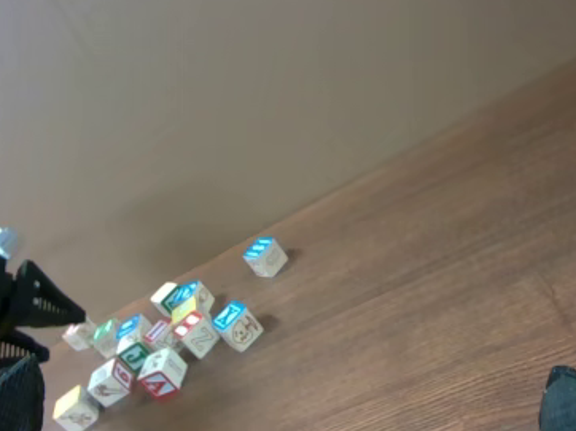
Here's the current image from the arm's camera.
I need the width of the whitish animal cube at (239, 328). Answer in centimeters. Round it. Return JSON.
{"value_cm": 4}
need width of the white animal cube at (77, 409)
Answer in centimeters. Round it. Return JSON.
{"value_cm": 4}
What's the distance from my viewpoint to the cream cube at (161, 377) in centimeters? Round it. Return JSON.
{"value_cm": 47}
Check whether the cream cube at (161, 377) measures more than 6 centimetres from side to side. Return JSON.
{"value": false}
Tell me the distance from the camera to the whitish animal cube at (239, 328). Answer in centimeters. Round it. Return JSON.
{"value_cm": 46}
